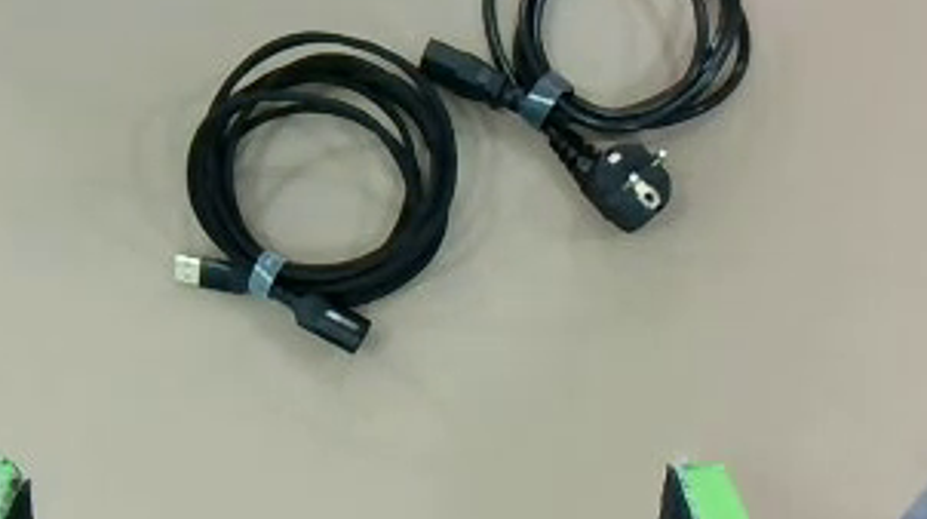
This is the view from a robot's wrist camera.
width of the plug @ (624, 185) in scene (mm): 38
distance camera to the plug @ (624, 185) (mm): 479
